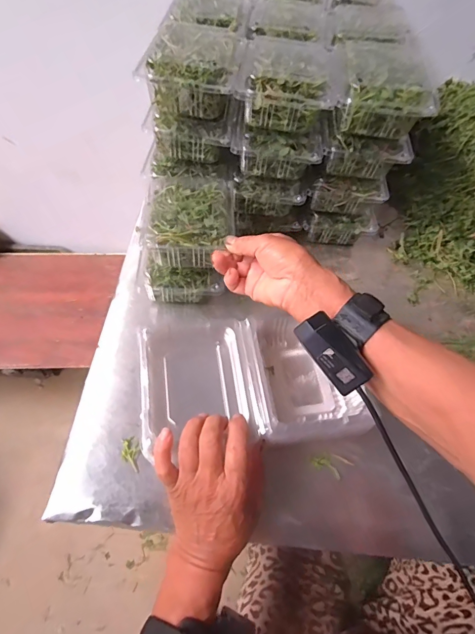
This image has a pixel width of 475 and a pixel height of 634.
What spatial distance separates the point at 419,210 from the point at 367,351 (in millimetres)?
419

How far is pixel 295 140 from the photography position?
1.632 ft

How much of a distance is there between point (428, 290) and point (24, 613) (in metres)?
1.175

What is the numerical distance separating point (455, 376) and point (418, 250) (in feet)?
1.226

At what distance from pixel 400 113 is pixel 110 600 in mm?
1214

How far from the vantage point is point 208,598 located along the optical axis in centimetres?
34.0

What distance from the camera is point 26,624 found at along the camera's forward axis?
0.957 m

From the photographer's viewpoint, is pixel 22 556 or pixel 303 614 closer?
pixel 303 614

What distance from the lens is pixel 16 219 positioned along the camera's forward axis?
120.6cm

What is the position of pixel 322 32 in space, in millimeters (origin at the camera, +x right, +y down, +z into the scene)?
(117, -393, 525)

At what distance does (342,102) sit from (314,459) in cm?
39.6

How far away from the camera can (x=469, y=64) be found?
2.534 ft

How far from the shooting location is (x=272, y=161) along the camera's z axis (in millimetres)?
494

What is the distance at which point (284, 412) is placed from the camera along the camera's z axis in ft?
1.413

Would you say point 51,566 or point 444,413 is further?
point 51,566

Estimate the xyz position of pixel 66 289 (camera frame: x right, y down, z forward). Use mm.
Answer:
(-511, -84, 1142)

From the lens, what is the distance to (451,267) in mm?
608

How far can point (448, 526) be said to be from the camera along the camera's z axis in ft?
1.375

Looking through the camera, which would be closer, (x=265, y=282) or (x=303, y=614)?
(x=265, y=282)

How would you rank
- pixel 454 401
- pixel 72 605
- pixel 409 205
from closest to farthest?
pixel 454 401 → pixel 409 205 → pixel 72 605

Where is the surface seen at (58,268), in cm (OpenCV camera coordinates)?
(-55.2, -15.0, 117.1)

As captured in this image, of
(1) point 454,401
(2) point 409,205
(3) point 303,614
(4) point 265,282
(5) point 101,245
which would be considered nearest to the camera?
(1) point 454,401

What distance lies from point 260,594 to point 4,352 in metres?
0.871
